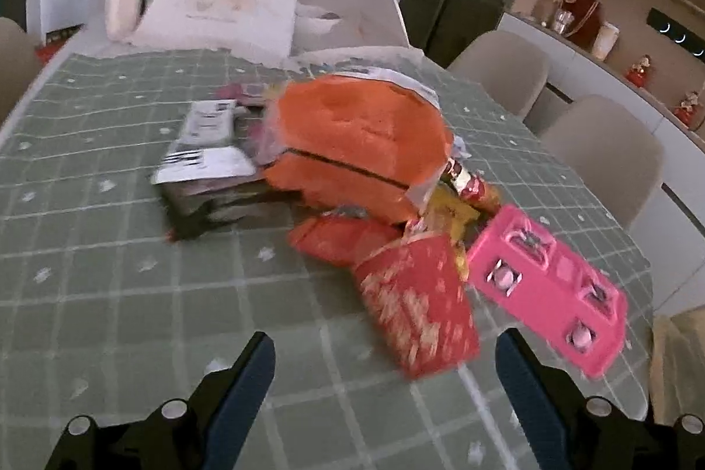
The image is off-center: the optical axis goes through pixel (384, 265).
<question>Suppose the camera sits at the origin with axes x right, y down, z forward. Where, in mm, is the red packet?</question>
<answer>[19, 33, 199]</answer>
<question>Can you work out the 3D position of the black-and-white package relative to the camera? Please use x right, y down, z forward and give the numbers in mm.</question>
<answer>[-141, -74, 255]</answer>
